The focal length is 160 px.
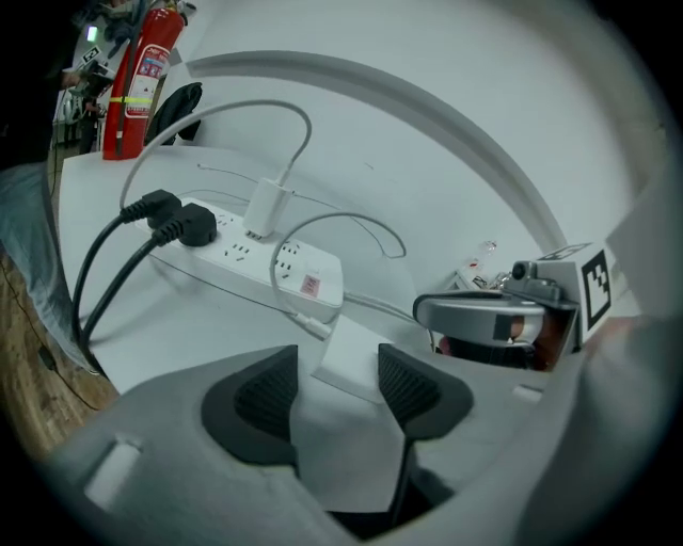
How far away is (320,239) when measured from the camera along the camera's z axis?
1.005 ft

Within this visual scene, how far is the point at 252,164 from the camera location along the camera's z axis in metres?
0.57

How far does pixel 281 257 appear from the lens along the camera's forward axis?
0.16 m

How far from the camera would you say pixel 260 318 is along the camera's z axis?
0.13 meters

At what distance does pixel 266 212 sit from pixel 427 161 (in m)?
1.01

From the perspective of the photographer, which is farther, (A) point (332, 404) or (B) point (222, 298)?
(B) point (222, 298)

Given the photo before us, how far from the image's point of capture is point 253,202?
0.14m

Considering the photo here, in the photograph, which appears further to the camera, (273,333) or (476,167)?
(476,167)

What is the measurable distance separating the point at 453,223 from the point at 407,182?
0.37 meters

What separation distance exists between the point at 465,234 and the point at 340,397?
1128 millimetres

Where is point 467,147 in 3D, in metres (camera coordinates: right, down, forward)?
(0.732, -0.706, 0.638)

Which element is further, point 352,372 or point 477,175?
point 477,175

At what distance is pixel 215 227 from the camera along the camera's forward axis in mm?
121

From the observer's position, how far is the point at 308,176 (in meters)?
0.96

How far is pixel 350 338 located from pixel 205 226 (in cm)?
15.7

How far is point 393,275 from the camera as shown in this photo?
339 mm

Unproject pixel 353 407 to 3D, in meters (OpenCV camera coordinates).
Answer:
(0.010, 0.105, 0.101)

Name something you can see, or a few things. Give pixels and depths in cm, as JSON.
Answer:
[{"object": "long white power strip", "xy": [251, 256], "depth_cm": 13.6}, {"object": "white counter", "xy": [459, 192], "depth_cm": 76.4}, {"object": "small white boxy charger", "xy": [346, 357], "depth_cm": 11.3}]
